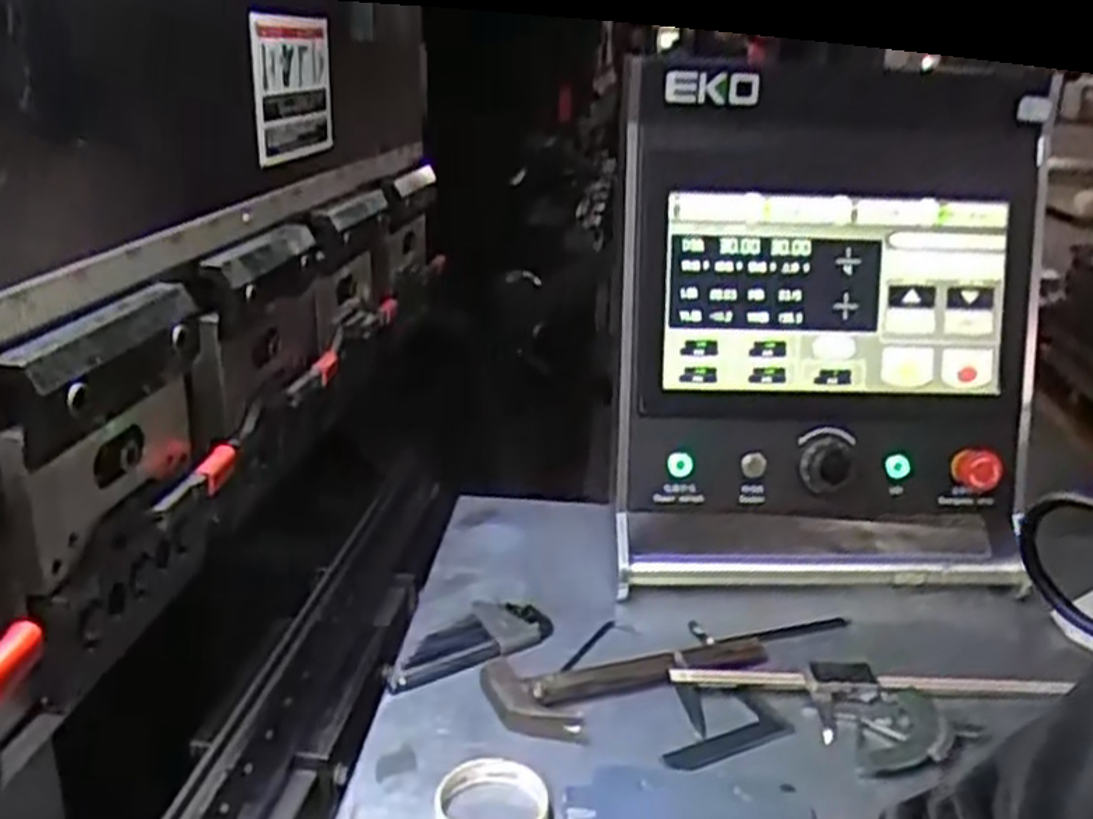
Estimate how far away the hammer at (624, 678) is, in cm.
86.6
